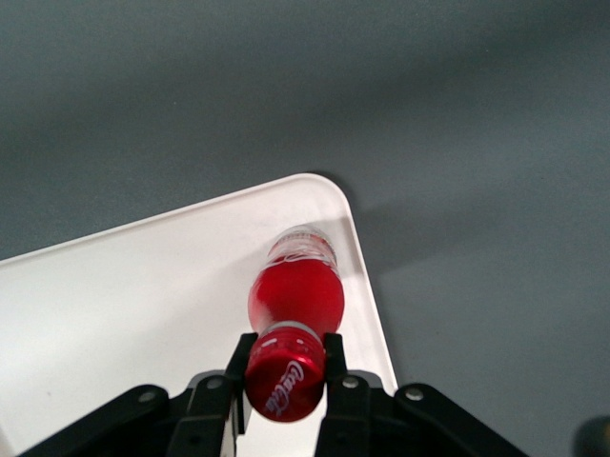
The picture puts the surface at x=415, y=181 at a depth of 11.4 inches.
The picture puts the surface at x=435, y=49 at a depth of 10.6 inches.
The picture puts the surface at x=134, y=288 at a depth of 12.2 inches.
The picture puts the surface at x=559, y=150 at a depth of 11.2 inches.
